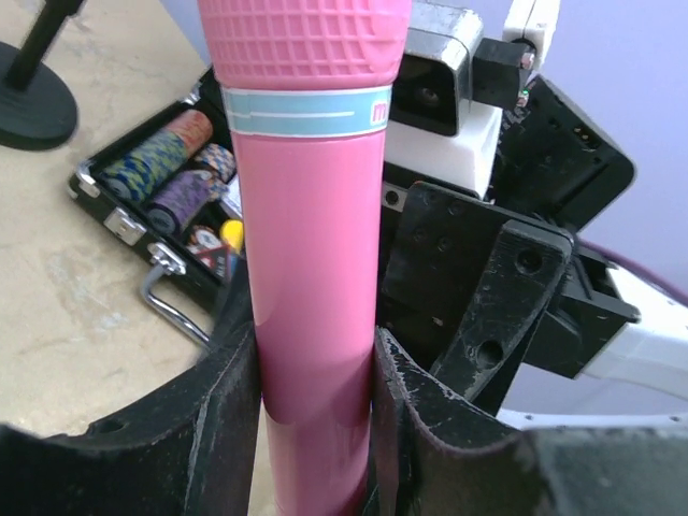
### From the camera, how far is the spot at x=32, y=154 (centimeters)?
38.9 cm

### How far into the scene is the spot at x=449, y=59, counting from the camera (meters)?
0.138 m

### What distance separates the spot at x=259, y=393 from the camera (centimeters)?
13.7 cm

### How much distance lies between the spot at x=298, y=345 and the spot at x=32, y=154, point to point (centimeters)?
38.8 cm

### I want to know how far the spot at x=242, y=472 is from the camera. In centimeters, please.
11.4 cm

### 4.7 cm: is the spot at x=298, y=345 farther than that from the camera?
Yes

